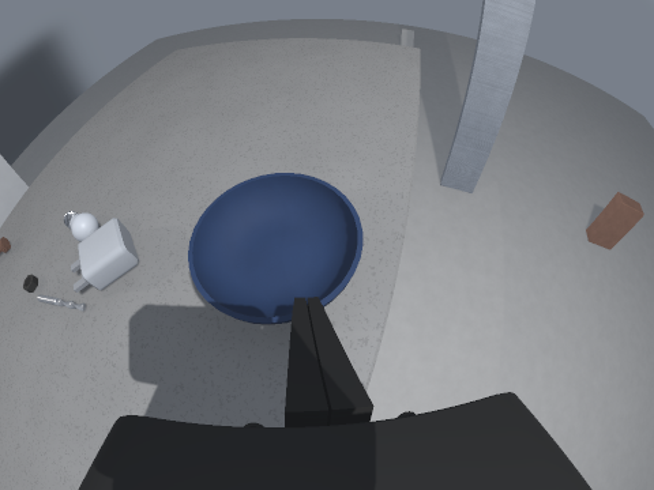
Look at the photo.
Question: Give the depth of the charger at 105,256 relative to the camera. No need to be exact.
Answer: approximately 16cm

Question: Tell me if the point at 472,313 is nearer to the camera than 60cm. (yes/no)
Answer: no

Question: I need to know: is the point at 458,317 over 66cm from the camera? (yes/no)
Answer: yes

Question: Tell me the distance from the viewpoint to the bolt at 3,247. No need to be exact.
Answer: approximately 19cm

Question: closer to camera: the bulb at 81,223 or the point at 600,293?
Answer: the bulb at 81,223

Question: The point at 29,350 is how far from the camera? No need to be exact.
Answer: approximately 14cm

